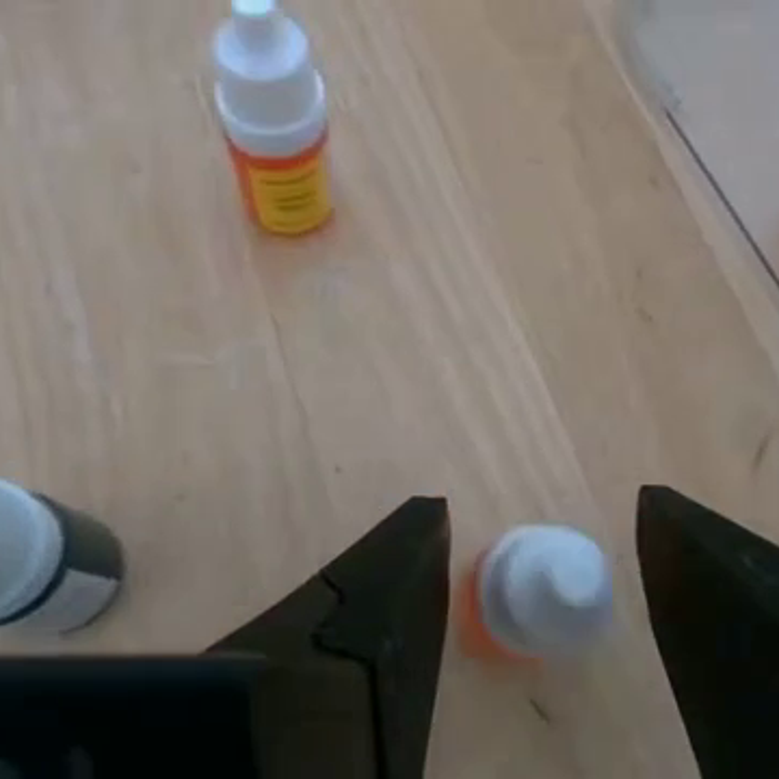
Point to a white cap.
(537, 589)
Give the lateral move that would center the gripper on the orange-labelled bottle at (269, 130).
Should be 4.4 cm left.
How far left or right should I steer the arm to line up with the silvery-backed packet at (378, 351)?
I can't find the silvery-backed packet in this picture.
